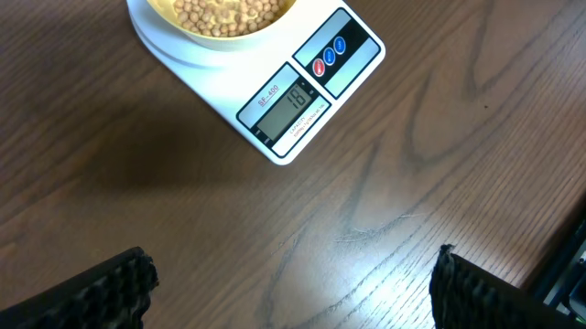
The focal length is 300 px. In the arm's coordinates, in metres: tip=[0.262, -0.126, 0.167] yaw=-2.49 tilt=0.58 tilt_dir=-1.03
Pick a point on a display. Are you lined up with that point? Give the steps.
Display: pixel (276, 122)
Spot straight below the gripper: (280, 225)
Gap right in the picture ~ -0.006 m
Gap up in the picture ~ 0.090 m
Picture right, in the arm's axes = (cos(yaw), sin(yaw)) = (cos(-2.49), sin(-2.49)) = (-0.795, -0.606)
Picture up, in the arm's axes = (-sin(yaw), cos(yaw)) = (0.606, -0.795)
Move = gap right * picture right + gap up * picture up = -0.006 * (-0.795, -0.606) + 0.090 * (0.606, -0.795) = (0.059, -0.068) m
Goal = tip + move = (0.262, -0.126) + (0.059, -0.068) = (0.321, -0.194) m
Length of the move = sqrt(0.059**2 + (-0.068)**2) = 0.090 m
Lined up (within 0.02 m)? 0.090 >= 0.02, so no
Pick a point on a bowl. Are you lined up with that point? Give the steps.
Bowl: pixel (233, 44)
Spot straight below the gripper: (280, 225)
Gap right in the picture ~ -0.039 m
Gap up in the picture ~ 0.139 m
Picture right, in the arm's axes = (cos(yaw), sin(yaw)) = (cos(-2.49), sin(-2.49)) = (-0.795, -0.606)
Picture up, in the arm's axes = (-sin(yaw), cos(yaw)) = (0.606, -0.795)
Move = gap right * picture right + gap up * picture up = -0.039 * (-0.795, -0.606) + 0.139 * (0.606, -0.795) = (0.115, -0.087) m
Goal = tip + move = (0.262, -0.126) + (0.115, -0.087) = (0.377, -0.213) m
Length of the move = sqrt(0.115**2 + (-0.087)**2) = 0.144 m
Lined up (within 0.02 m)? 0.144 >= 0.02, so no
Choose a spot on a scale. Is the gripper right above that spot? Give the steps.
Scale: pixel (277, 86)
Spot straight below the gripper: (280, 225)
Gap right in the picture ~ -0.004 m
Gap up in the picture ~ 0.121 m
Picture right, in the arm's axes = (cos(yaw), sin(yaw)) = (cos(-2.49), sin(-2.49)) = (-0.795, -0.606)
Picture up, in the arm's axes = (-sin(yaw), cos(yaw)) = (0.606, -0.795)
Move = gap right * picture right + gap up * picture up = -0.004 * (-0.795, -0.606) + 0.121 * (0.606, -0.795) = (0.077, -0.094) m
Goal = tip + move = (0.262, -0.126) + (0.077, -0.094) = (0.339, -0.220) m
Length of the move = sqrt(0.077**2 + (-0.094)**2) = 0.122 m
Lined up (within 0.02 m)? 0.122 >= 0.02, so no
